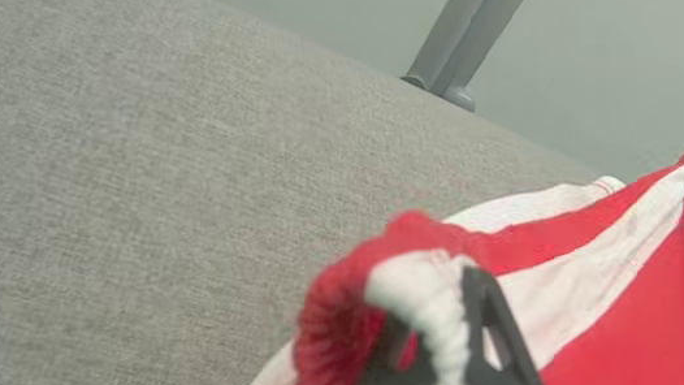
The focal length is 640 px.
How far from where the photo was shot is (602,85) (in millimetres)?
640

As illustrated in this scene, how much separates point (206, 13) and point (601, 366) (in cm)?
20.9

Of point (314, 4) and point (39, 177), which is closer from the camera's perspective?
point (39, 177)

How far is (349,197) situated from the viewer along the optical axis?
227 millimetres

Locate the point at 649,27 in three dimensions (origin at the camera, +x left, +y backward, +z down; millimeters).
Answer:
(-300, -602, -162)

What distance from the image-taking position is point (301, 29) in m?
0.600

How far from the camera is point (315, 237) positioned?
20.3cm

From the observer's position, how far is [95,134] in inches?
7.70

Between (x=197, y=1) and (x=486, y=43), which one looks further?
(x=486, y=43)

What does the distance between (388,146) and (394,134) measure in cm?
1.3

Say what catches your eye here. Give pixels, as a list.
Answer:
- white band (431, 308)

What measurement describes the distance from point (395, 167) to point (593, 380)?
0.367 feet

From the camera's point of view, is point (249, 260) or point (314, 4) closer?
point (249, 260)

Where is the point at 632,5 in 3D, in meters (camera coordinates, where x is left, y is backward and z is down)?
(-0.276, -0.591, -0.178)

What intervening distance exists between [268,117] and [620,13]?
1.577ft

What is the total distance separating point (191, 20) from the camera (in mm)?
271

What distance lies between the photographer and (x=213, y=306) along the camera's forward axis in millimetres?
167

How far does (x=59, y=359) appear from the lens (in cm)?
14.0
